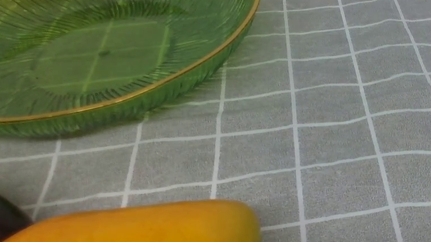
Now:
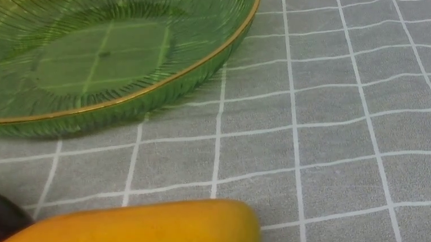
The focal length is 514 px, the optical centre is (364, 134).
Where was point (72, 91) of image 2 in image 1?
[72, 90]
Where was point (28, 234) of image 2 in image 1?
[26, 235]
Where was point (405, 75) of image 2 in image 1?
[406, 74]
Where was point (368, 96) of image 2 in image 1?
[369, 95]
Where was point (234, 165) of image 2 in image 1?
[234, 165]
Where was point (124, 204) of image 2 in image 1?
[123, 204]
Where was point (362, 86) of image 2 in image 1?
[363, 85]
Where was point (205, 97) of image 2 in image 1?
[205, 97]
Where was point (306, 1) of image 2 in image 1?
[307, 0]
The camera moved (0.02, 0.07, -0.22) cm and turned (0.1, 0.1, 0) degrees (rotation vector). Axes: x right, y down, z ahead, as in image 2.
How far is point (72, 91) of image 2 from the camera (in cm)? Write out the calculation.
Same point in image 1: (72, 90)
Lens distortion: small
Without the rotation = (72, 90) rotated by (-0.1, -0.1, 0) degrees = (71, 91)
Shift in x = 71 - 72 = -1 px, too small to triangulate
Estimated depth ≈ 36.7 cm
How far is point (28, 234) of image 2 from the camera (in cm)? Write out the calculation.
Same point in image 1: (26, 235)
Lens distortion: small
Without the rotation = (26, 235) rotated by (-0.1, -0.1, 0) degrees = (25, 236)
Shift in x = 25 - 28 = -3 px, too small to triangulate
Estimated depth ≈ 20.7 cm
